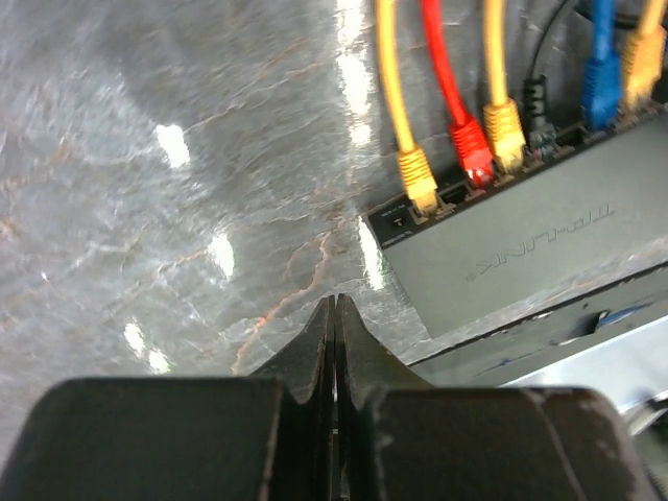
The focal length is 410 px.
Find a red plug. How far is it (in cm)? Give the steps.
Location: (472, 148)
Edge pixels: (458, 157), (488, 146)
Size in the image = sqrt((488 - 458)**2 + (157 - 146)**2) = 32 px
Actual size ~ 1.4 cm
Distance from the camera = focal length * actual size / size in the image = 410 * 1.4 / 32 = 17.9 cm
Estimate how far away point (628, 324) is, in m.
0.457
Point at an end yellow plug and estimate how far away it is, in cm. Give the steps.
Location: (643, 51)
Edge pixels: (635, 109), (645, 35)
Size in the image = sqrt((645 - 635)**2 + (109 - 35)**2) = 75 px
Actual size ~ 3.0 cm
Distance from the camera = focal length * actual size / size in the image = 410 * 3.0 / 75 = 16.4 cm
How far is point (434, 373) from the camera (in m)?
0.371
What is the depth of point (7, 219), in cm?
15.1
